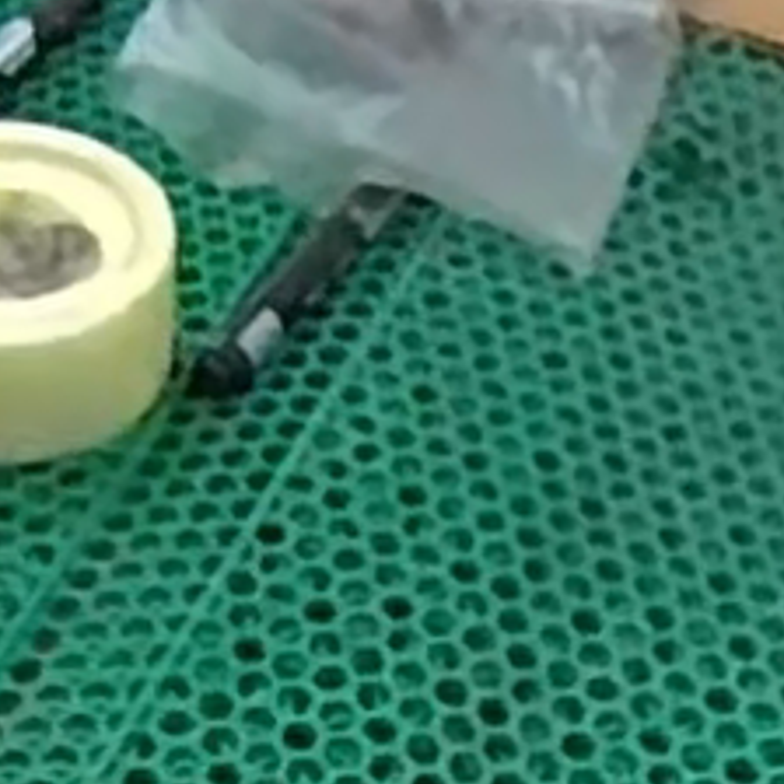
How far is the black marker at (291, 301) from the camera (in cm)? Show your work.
Edge pixels: (377, 187), (200, 397)
Actual span across the view ≈ 8.2 cm
Span in the image = sqrt((377 - 200)^2 + (397 - 187)^2) = 275 px
Focal length ≈ 2210 px
Distance from the camera = focal length * actual span / span in the image = 2210 * 8.2 / 275 = 65.9 cm
